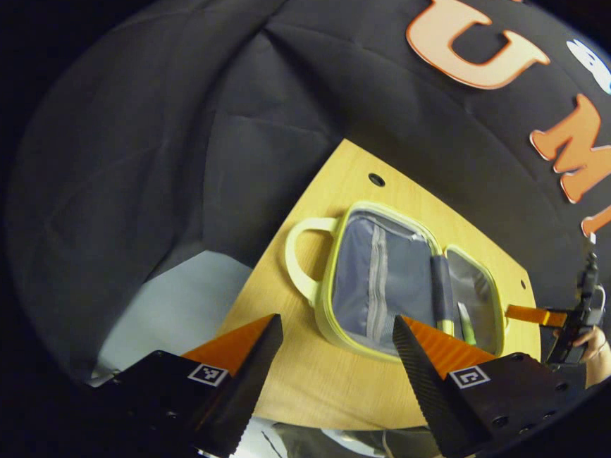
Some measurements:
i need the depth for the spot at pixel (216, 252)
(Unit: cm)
111.9 centimeters.

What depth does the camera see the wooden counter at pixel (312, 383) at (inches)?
8.6 inches.

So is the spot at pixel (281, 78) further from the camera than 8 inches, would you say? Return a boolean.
True

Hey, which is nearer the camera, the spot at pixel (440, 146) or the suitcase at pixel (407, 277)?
The suitcase at pixel (407, 277).

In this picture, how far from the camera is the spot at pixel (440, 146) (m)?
0.527 meters.

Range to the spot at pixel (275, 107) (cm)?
56.1 centimeters.

